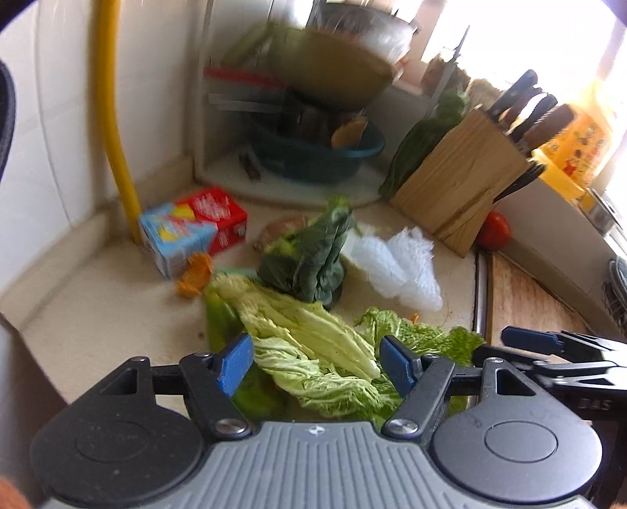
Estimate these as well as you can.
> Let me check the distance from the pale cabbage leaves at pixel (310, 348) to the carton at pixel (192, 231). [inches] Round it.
~6 in
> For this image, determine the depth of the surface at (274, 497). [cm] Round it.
~4 cm
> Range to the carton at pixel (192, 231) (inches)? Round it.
~11 in
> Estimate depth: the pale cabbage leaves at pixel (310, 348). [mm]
~235 mm
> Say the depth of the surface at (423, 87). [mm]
~411 mm
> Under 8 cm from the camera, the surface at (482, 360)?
no
